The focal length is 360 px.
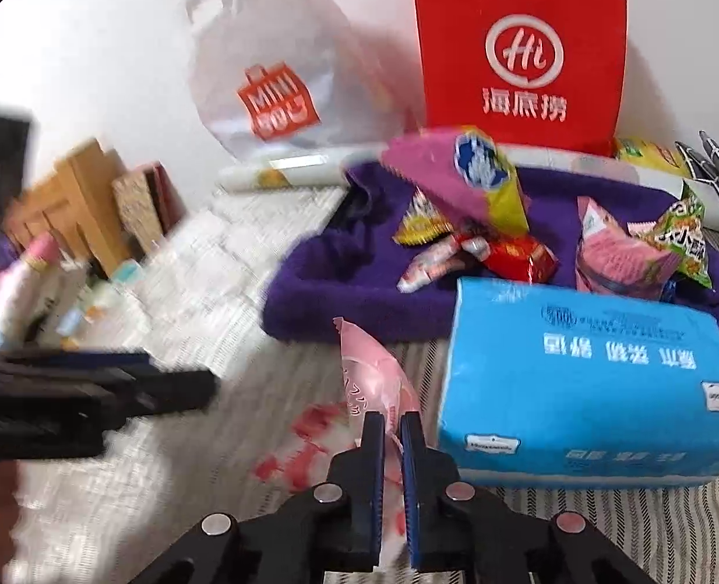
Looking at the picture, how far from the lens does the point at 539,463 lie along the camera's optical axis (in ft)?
0.361

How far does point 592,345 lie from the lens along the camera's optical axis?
12.3cm

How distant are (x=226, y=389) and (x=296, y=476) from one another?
100mm

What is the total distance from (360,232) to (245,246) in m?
0.125

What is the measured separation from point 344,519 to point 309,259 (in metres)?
0.189

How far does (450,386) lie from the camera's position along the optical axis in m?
0.125

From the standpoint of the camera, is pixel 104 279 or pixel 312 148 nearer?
pixel 312 148

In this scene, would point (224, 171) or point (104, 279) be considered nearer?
point (224, 171)

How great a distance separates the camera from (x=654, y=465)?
95 mm

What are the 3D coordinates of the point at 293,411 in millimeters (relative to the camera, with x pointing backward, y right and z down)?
(-194, -38, 67)

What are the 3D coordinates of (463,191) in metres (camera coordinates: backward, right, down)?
(-0.201, 0.060, -0.061)

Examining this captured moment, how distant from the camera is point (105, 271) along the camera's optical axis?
0.778m

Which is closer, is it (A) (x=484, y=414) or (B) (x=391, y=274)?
(A) (x=484, y=414)

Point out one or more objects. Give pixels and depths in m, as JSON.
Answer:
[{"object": "pink snack packet", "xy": [374, 385], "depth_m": 0.138}, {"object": "blue tissue pack", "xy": [593, 385], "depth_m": 0.110}, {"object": "red-and-white wrapper", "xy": [303, 444], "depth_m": 0.148}]

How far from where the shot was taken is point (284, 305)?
0.224 metres

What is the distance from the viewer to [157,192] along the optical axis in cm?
68.5

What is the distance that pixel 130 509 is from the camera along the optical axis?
0.152m

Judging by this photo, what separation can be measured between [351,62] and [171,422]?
0.383 metres
